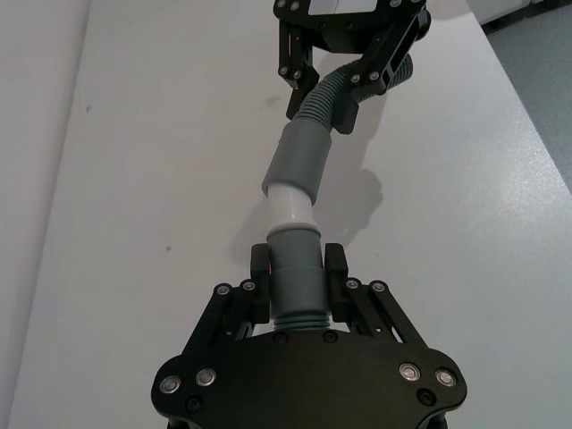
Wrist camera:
Question: Locate any collar and estimate the distance from the camera (meters).
Answer: (296, 267), 0.16 metres

Question: Give the depth of the cuff seen at (299, 161) relative to the camera. (Unit: meters) A rough figure will do. Number only.
Answer: 0.17

